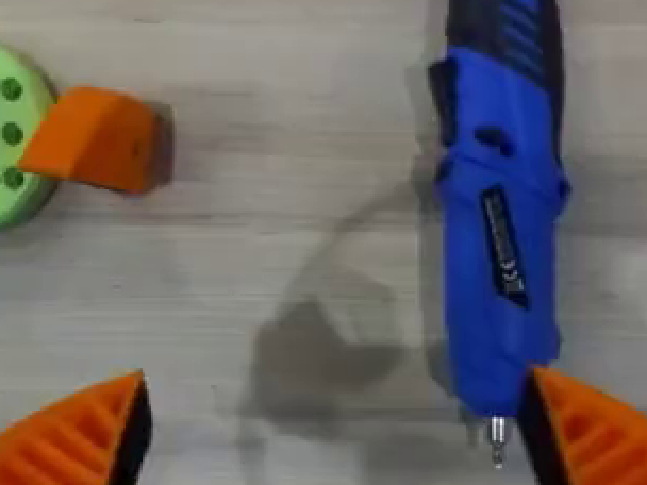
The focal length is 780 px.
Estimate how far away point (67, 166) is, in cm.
27.6
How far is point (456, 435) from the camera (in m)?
0.367
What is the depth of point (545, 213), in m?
0.316
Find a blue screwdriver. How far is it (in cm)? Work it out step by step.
Pixel: (499, 71)
Endpoints: (443, 226), (554, 223)
Apparent size = √((554 - 443)² + (226 - 223)²) = 111 px
Real size ≈ 4.4 cm
Distance = focal length · real size / apparent size = 780 · 4.4 / 111 = 30.9 cm
